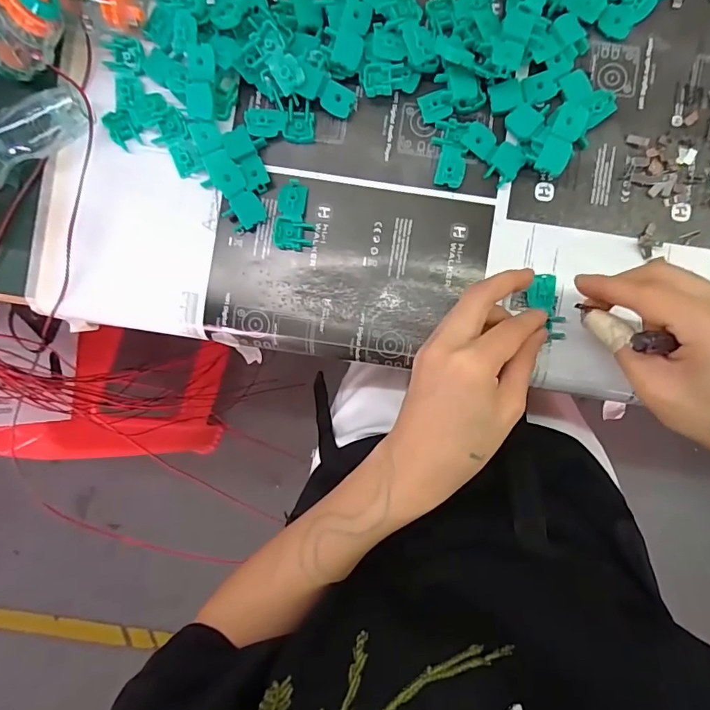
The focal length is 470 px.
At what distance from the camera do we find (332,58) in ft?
0.996

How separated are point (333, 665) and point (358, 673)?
0.043 ft

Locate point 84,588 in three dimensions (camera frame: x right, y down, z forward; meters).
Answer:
(-0.634, 0.552, 1.166)

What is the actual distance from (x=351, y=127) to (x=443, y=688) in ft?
1.074

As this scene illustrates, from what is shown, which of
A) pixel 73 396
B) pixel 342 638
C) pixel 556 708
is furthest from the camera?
pixel 73 396

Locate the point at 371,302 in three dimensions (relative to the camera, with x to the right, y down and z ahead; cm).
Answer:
(1.2, -3.5, 31.7)

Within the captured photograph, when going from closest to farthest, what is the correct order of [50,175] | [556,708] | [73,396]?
[556,708]
[50,175]
[73,396]

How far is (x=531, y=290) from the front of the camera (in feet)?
0.987

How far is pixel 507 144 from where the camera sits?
0.998 feet

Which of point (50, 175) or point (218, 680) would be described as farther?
point (50, 175)

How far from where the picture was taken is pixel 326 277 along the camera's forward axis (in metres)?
0.321

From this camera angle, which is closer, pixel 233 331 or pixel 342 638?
pixel 342 638

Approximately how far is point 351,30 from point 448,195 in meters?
0.117

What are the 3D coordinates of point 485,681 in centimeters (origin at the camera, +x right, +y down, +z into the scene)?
(6.2, 15.5, 21.8)

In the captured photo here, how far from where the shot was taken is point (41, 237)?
33.9 centimetres

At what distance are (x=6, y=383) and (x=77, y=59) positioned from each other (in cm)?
30.6

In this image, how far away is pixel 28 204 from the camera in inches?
13.27

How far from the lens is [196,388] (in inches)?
34.91

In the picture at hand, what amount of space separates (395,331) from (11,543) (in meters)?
1.114

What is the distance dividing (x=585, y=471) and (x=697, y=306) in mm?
242

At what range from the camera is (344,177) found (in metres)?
0.320

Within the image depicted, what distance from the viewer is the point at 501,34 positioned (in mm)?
292
